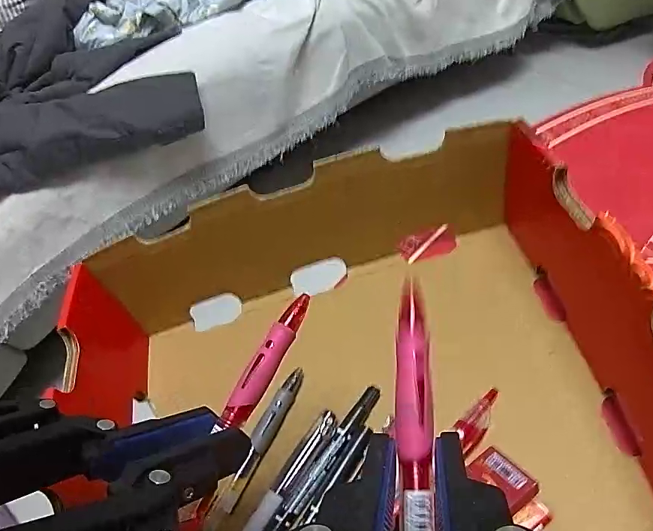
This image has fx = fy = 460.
Relative to the camera, the spot at pixel (501, 124) sits at a depth of 252 millimeters.
From the viewpoint of this photo, the spot at pixel (136, 292) is 297 millimeters away.
In camera coordinates, the spot at pixel (275, 10) has a depth of 848 millimeters.
The spot at pixel (136, 71) sits 746 millimeters from the camera.
The nearer to the camera, of the spot at pixel (324, 340) and the spot at pixel (482, 425), is the spot at pixel (482, 425).
